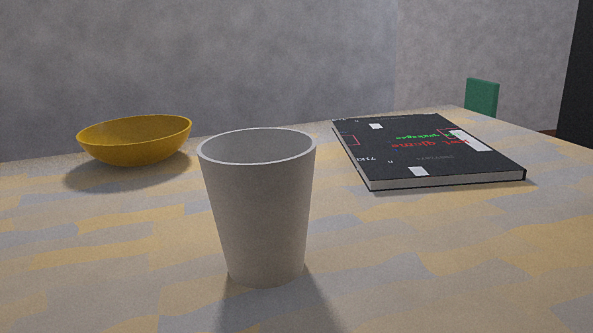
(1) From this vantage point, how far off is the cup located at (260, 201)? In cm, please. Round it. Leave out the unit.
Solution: 28
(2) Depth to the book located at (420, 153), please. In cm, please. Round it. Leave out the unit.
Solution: 52
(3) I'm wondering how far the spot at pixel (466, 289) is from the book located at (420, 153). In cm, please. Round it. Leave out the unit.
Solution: 24
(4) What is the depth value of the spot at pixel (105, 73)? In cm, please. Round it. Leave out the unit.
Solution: 79
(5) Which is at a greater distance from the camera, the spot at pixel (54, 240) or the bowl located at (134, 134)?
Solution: bowl located at (134, 134)
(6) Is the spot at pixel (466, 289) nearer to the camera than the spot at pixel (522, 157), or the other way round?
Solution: spot at pixel (466, 289)
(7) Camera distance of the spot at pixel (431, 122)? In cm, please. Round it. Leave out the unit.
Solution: 65
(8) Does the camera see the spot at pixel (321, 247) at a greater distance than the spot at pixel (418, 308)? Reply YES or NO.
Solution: YES
